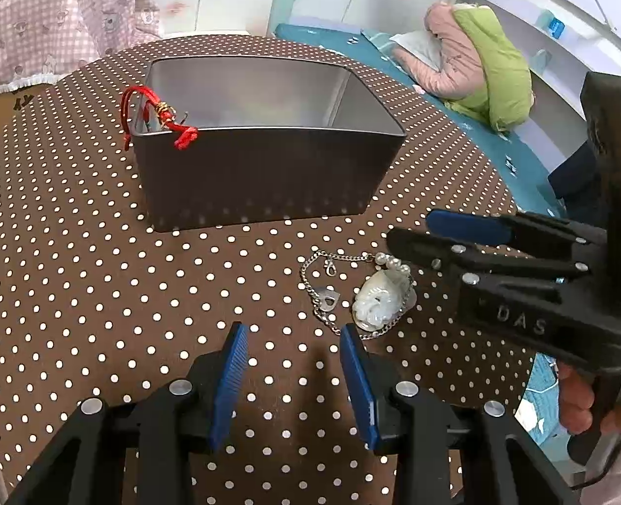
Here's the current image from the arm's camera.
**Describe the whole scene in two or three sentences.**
A dark metal box with a red cord hanging over its rim stands on a surface covered in brown cloth with white dots. A silvery chain with pale beads and a white carved piece lies in front of it, near black gripper jaws with blue tips. Behind are a teal surface with pink and green fabric on it and some white shelving.

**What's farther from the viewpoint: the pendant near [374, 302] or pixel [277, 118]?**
pixel [277, 118]

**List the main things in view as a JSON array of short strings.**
["dark metal box", "red cord", "silvery chain with pale beads", "white carved piece", "brown dotted cloth", "black and blue grippers", "pink and green fabric", "white shelving"]

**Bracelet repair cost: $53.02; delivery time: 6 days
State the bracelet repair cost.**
$53.02

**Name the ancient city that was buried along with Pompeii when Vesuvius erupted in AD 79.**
Herculaneum was buried along with Pompeii in that eruption.

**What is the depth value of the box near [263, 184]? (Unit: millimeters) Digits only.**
155

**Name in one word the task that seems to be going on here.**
Tidying

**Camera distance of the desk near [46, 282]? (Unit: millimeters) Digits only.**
121

